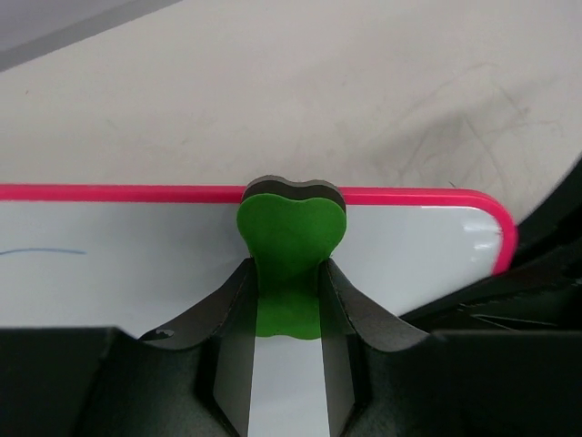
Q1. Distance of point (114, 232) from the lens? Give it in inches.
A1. 6 in

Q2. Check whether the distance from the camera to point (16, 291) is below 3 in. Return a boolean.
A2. False

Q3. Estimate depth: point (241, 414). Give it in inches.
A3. 4 in

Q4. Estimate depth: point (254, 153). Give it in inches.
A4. 13 in

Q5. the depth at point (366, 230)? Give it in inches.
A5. 6 in

